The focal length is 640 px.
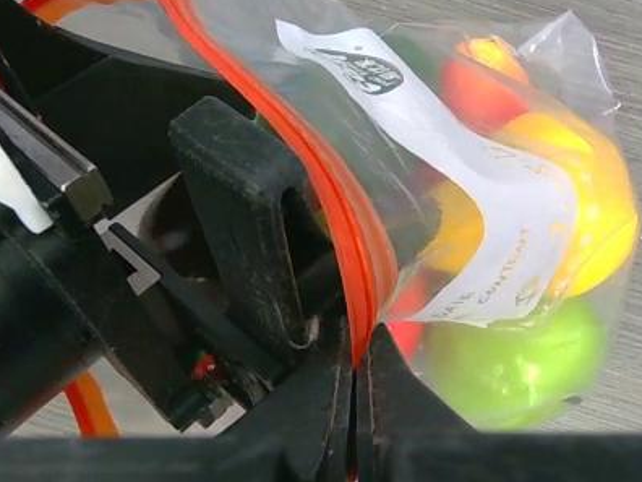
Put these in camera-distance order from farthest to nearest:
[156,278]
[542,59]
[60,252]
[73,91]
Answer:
[542,59] → [73,91] → [156,278] → [60,252]

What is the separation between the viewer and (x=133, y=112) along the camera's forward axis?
0.192 meters

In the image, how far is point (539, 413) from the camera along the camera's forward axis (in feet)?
1.029

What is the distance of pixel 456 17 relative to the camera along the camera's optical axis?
13.91 inches

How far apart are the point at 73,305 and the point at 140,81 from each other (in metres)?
0.090

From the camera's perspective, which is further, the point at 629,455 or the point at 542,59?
the point at 542,59

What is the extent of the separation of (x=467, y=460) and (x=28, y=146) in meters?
0.103

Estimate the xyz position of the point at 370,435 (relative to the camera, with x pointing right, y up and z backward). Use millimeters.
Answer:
(6, -25, -81)

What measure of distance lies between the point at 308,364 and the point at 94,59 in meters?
0.117

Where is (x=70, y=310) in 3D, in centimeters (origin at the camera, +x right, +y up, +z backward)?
(-5.1, -1.4, -13.2)

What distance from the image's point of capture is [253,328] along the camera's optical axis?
0.451 ft

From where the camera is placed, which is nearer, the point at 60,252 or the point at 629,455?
the point at 629,455

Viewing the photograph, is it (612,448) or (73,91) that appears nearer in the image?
(612,448)

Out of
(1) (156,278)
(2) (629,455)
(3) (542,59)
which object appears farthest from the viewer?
(3) (542,59)

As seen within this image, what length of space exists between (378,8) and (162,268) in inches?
10.14

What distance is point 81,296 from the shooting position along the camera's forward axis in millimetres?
118

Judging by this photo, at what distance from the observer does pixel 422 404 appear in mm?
91

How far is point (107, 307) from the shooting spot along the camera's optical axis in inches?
4.94

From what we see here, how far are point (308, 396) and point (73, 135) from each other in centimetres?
12.3

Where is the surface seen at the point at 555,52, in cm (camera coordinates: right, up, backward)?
(12.9, 10.4, -34.4)

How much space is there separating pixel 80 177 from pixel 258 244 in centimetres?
3.1

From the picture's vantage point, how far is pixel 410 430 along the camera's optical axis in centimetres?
8.1

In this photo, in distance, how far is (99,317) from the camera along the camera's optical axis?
125 mm
